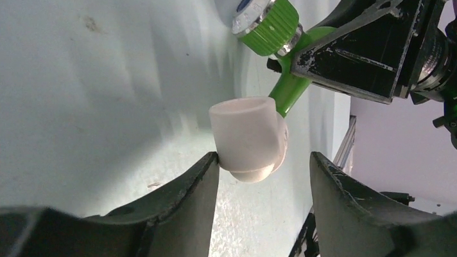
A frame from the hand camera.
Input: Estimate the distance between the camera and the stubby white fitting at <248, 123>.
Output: 12.5 cm.
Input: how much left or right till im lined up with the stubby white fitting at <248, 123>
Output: 0.7 cm to the left.
